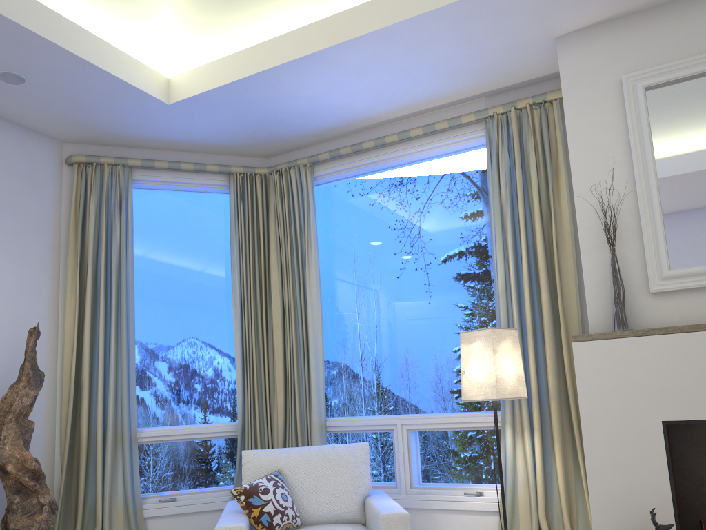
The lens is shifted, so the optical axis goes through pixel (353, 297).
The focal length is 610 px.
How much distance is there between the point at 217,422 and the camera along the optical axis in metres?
3.67

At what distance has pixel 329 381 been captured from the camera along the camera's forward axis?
12.0 feet

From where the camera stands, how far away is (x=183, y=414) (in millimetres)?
3620

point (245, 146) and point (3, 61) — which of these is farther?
point (245, 146)

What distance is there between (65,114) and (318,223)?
1526 millimetres

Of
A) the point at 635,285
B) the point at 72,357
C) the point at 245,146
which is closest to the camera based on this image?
the point at 635,285

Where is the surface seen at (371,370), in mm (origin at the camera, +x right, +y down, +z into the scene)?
(110, 423, 3537)

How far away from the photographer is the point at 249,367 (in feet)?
12.1

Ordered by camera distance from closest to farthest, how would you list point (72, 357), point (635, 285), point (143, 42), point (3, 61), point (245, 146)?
point (635, 285) → point (3, 61) → point (143, 42) → point (72, 357) → point (245, 146)

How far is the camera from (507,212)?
122 inches

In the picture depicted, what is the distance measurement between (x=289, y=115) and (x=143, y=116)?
80 centimetres

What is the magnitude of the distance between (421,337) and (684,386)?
1.42 m

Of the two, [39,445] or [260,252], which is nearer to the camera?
[39,445]

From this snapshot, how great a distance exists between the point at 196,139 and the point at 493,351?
217cm

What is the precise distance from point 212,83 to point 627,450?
8.34ft

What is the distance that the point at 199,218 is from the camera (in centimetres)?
385

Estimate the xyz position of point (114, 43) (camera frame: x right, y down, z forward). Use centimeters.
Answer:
(-119, -127, 305)

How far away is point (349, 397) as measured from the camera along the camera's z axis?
11.8 feet

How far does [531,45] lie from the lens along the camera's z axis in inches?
112

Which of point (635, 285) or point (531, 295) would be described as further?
point (531, 295)

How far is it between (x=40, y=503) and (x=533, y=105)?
3.11 metres

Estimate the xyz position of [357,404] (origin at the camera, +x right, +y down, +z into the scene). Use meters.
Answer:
(0.03, 0.62, 3.55)

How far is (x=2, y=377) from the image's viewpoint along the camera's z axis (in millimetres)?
3099
